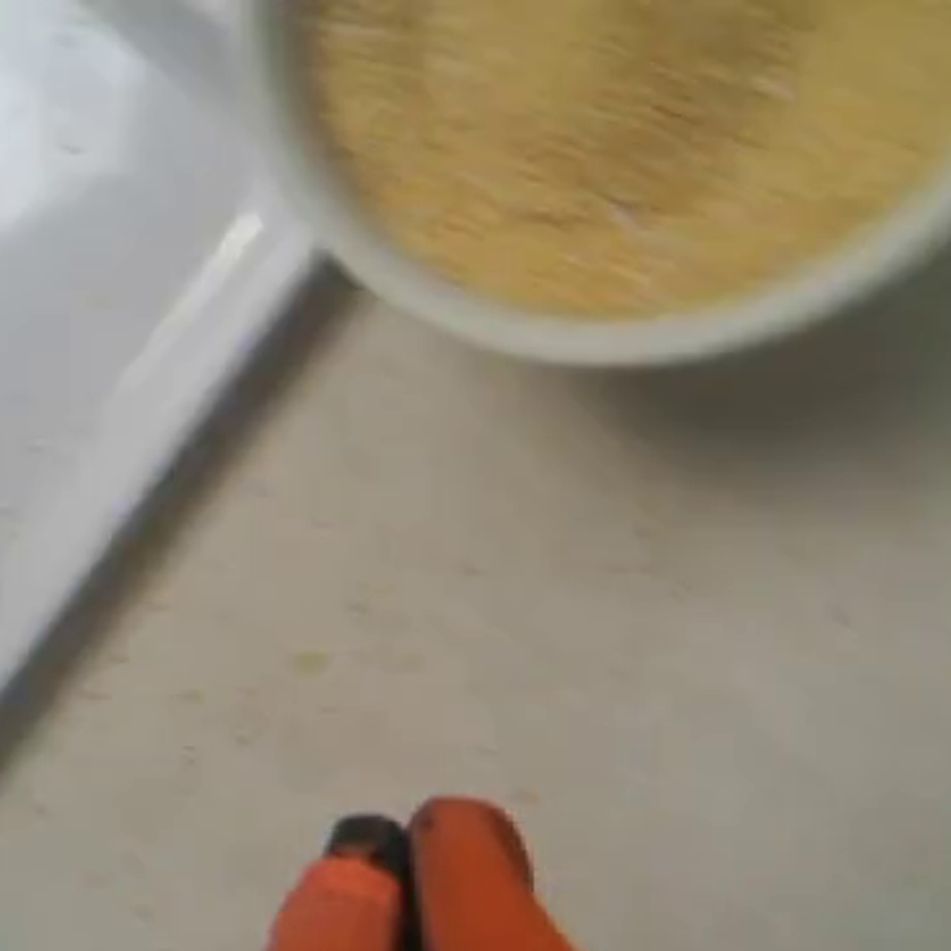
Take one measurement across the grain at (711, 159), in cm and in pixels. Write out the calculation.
True size: about 9.2 cm
Opposite edges: (340, 159), (947, 159)
Size in the image = 947 - 340 = 607 px
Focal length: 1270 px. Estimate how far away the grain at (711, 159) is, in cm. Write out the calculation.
Depth = focal length * true size / size in the image = 1270 * 9.2 / 607 = 19.2 cm
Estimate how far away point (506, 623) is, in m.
0.261
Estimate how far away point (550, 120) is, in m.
0.204
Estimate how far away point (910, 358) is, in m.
0.242
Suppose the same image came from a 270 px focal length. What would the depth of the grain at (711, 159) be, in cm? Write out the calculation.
Depth = focal length * true size / size in the image = 270 * 9.2 / 607 = 4.1 cm
